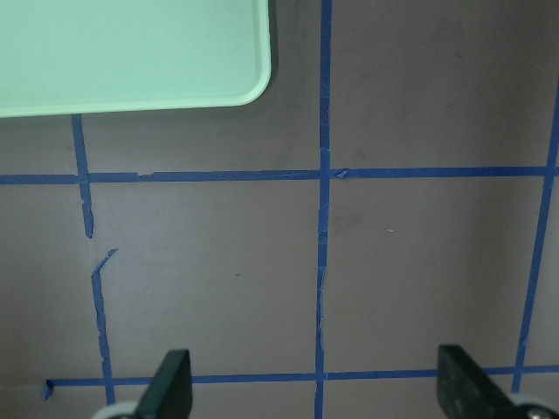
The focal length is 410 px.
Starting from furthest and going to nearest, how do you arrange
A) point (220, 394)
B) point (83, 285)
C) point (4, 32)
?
point (220, 394)
point (83, 285)
point (4, 32)

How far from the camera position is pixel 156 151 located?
40.0 cm

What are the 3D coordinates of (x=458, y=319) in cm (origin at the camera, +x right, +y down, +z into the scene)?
(20.1, 12.3, 46.0)

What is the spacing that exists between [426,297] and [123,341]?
34.2 centimetres

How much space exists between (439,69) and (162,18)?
264mm

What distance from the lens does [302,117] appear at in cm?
39.6

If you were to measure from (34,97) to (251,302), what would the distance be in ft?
0.972

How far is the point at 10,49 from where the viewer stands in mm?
370

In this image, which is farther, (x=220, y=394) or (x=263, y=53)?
(x=220, y=394)

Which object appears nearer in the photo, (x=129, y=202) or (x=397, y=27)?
(x=397, y=27)

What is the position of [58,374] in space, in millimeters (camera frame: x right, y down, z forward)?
(-253, 186, 461)

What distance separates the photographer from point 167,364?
133mm

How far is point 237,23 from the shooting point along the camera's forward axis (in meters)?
0.371

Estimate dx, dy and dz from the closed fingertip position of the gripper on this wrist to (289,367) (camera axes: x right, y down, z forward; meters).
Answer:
(-0.002, 0.123, 0.308)

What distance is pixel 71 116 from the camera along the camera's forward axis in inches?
15.31

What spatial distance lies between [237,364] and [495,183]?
1.129ft

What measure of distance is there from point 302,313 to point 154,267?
0.169 m

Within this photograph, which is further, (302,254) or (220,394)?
(220,394)

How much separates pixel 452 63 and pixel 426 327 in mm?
285

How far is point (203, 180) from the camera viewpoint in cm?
40.9

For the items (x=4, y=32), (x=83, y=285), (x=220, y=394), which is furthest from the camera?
(x=220, y=394)

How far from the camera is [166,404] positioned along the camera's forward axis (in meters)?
0.115

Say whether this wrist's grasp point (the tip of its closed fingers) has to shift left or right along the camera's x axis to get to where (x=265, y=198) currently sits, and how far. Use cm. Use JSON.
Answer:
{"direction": "left", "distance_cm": 2.8}

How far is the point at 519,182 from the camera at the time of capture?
421 mm

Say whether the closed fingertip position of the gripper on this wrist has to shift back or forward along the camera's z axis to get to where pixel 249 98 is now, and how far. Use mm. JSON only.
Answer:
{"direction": "forward", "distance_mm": 217}

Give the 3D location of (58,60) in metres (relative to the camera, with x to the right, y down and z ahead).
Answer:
(-0.205, -0.139, 0.374)

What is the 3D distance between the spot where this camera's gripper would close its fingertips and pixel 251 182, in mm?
269
